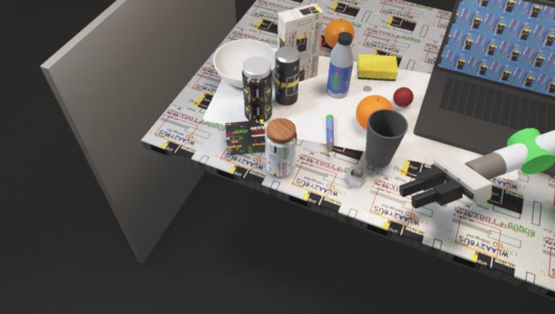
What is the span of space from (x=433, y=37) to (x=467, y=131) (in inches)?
13.63

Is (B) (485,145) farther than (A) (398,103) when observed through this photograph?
No

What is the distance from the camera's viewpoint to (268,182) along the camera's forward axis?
0.924 metres

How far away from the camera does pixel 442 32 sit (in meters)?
1.239

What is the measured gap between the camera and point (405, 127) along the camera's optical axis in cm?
88.8

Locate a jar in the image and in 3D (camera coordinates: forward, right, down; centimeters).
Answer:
[281,146], at (85.5, 0.7, -1.9)

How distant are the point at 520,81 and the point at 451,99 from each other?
0.168m

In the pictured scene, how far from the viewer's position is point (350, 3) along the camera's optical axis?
4.331 feet

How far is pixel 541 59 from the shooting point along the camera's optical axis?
1.023 m

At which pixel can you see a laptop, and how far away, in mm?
[492,76], 1084 mm

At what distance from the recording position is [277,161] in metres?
0.888

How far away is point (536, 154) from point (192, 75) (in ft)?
3.374

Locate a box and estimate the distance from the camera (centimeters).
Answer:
[302, 36], 100.7 centimeters

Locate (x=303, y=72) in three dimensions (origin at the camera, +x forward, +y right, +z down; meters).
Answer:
(1.093, 0.061, -0.199)

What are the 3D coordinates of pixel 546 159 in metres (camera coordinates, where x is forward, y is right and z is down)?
(0.801, 0.465, 0.004)

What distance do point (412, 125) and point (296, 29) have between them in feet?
1.084

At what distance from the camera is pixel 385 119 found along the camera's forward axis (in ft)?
3.031

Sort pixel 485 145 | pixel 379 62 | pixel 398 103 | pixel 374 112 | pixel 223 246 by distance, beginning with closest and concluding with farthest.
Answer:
pixel 374 112, pixel 485 145, pixel 398 103, pixel 379 62, pixel 223 246

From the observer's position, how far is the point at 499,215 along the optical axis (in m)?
0.880

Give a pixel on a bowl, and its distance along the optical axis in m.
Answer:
(235,57), 1.135 m

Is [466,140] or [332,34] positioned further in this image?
[332,34]
